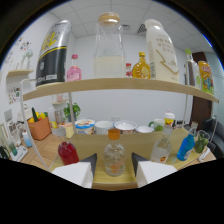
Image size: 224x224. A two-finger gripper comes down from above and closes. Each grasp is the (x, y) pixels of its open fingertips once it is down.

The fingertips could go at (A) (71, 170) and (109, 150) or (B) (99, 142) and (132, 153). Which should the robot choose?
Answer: B

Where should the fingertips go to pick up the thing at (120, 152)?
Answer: [[99, 149], [129, 149]]

